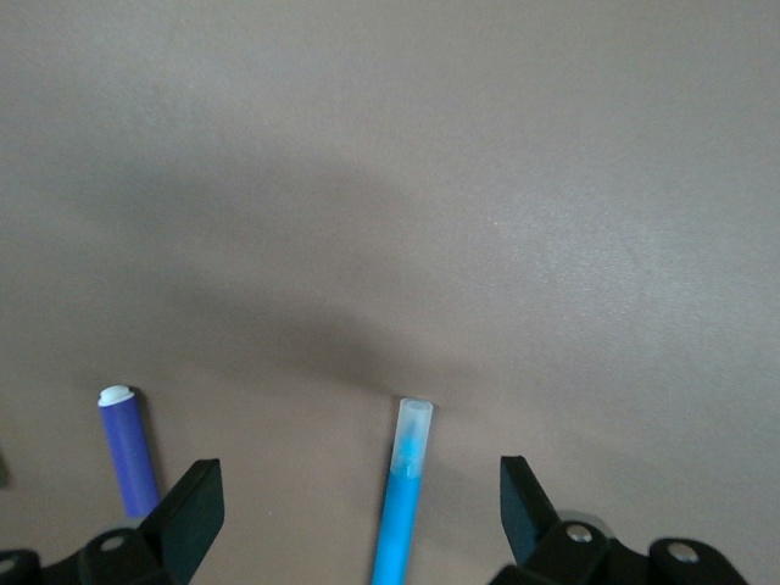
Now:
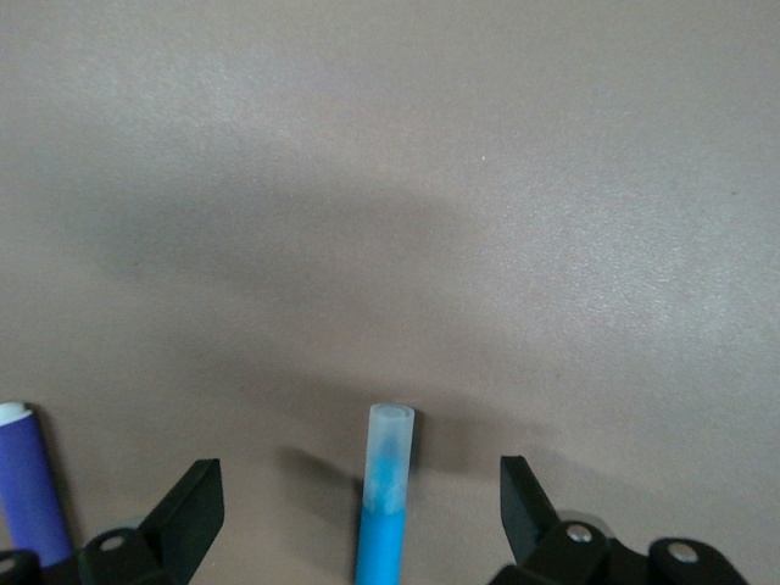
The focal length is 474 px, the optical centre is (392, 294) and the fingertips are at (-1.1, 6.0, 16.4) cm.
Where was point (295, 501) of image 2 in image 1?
[339, 456]
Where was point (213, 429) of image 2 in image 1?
[274, 405]
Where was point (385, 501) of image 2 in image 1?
[408, 469]
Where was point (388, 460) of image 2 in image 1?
[411, 440]
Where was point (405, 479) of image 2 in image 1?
[423, 453]
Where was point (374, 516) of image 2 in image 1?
[399, 479]
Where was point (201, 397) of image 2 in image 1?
[262, 377]
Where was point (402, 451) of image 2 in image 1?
[423, 432]
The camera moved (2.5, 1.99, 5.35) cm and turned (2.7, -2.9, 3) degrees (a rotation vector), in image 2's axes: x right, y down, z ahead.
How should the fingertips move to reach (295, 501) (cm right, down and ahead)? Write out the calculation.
In image 1: (339, 456)
Lens distortion: small
With the camera's turn undone = (339, 456) rotated by (-2.7, 2.9, -3) degrees = (372, 483)
Disparity in x = 372 − 295 = 77 px
Pixels from centre = 372 − 392 = -20 px
Depth = (focal length × move right − pixels from centre × move ahead) / disparity = (474 × 2.5 − (-20) × 5.35) / 77 = (1185 − (-107)) / 77 = 1292 / 77 = 16.8 cm
Right of the camera = (x − centre x) × depth / focal length = (295 − 392) × 16.8 / 474 = -3.4 cm
Down from the camera = (y − centre y) × depth / focal length = (501 − 294) × 16.8 / 474 = 7.3 cm
Offset = (right, down, depth) − fingertips = (-3.4, 7.3, 16.8) − (-1.1, 6.0, 16.4) = (-2.3, 1.3, 0.4) cm
Between the fingers? maybe
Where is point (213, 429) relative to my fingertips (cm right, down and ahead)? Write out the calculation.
In image 1: (274, 405)
Lens distortion: small
With the camera's turn undone = (274, 405) rotated by (-2.7, 2.9, -3) degrees = (304, 433)
Disparity in x = 304 − 213 = 91 px
Pixels from centre = 304 − 392 = -88 px
Depth = (focal length × move right − pixels from centre × move ahead) / disparity = (474 × 2.5 − (-88) × 5.35) / 91 = (1185 − (-470.8)) / 91 = 1655.8 / 91 = 18.2 cm
Right of the camera = (x − centre x) × depth / focal length = (213 − 392) × 18.2 / 474 = -6.9 cm
Down from the camera = (y − centre y) × depth / focal length = (429 − 294) × 18.2 / 474 = 5.2 cm
Offset = (right, down, depth) − fingertips = (-6.9, 5.2, 18.2) − (-1.1, 6.0, 16.4) = (-5.8, -0.8, 1.8) cm
Between the fingers? no
